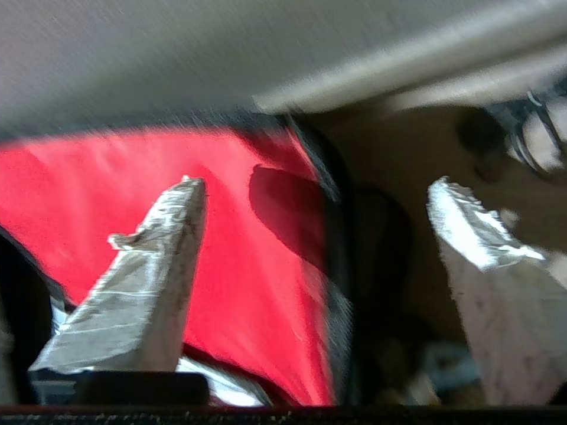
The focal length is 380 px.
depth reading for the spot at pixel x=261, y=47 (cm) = 20.5
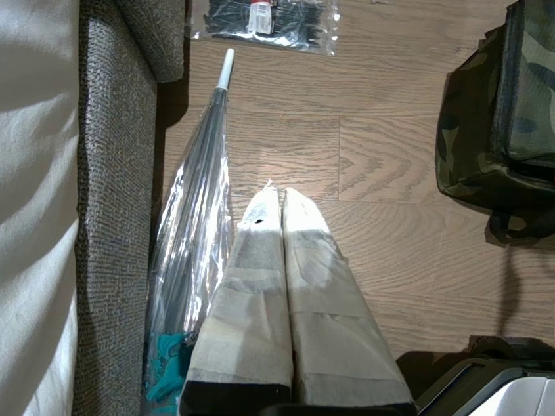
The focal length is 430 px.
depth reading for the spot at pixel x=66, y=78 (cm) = 27.1
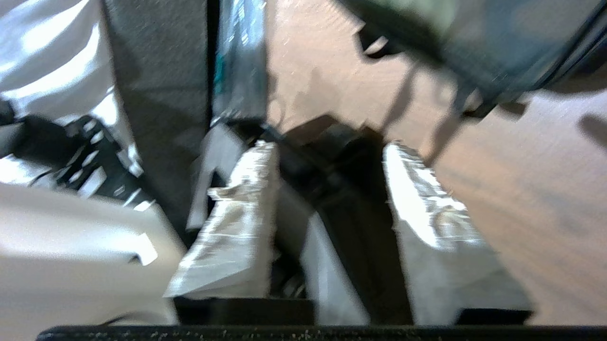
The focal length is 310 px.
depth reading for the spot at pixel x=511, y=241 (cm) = 45.3
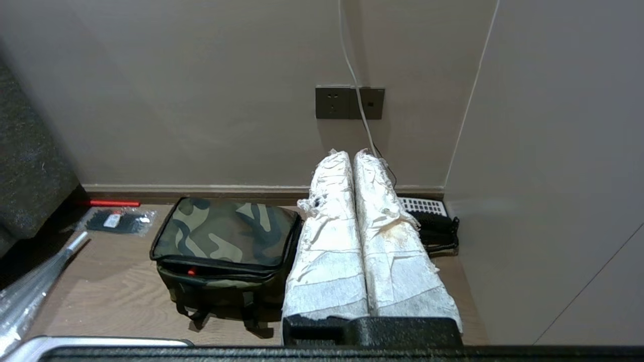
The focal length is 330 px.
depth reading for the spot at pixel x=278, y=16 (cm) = 71.4
